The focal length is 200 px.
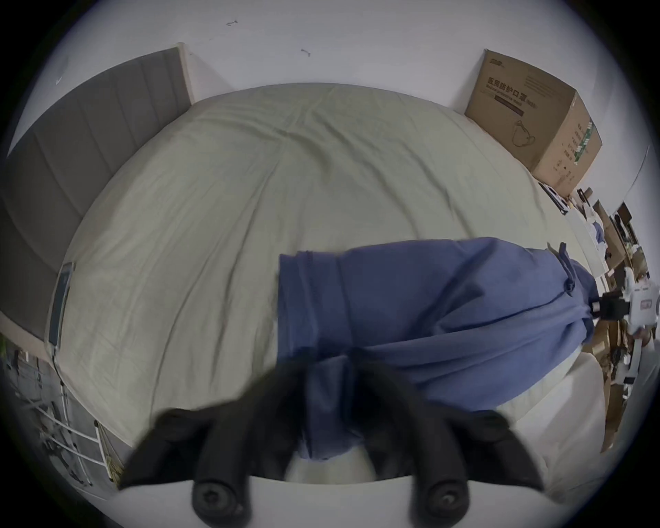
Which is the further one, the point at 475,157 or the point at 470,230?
the point at 475,157

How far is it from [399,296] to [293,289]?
8.7 centimetres

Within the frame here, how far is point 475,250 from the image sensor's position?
188 millimetres

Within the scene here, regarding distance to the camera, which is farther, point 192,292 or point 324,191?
point 324,191

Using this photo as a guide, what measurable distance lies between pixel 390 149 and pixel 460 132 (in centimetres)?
44.2

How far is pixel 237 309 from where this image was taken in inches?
5.72

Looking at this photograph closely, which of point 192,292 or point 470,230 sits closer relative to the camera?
point 192,292

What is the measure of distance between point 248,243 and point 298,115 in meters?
0.368

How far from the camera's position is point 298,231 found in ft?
0.615

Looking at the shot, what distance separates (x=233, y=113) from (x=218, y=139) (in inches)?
7.53

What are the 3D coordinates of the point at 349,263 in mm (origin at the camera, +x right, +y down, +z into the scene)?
(16, -1, 166)

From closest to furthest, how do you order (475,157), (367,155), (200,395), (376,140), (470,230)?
(200,395) < (470,230) < (367,155) < (376,140) < (475,157)

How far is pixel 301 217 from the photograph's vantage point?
0.646 feet

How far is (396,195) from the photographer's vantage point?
22.6 centimetres

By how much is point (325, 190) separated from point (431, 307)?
16.9 centimetres

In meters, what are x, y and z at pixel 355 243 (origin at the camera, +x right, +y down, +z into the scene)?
(0.024, -0.020, 0.184)

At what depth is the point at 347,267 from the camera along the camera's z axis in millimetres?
165

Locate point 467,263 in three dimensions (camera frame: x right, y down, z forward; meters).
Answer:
(0.147, -0.001, 0.176)

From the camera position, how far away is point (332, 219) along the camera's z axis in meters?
0.199

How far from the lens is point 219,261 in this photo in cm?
16.6

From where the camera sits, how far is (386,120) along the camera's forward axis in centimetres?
38.1

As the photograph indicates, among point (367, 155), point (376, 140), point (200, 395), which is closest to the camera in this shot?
point (200, 395)

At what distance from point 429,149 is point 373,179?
0.200 metres
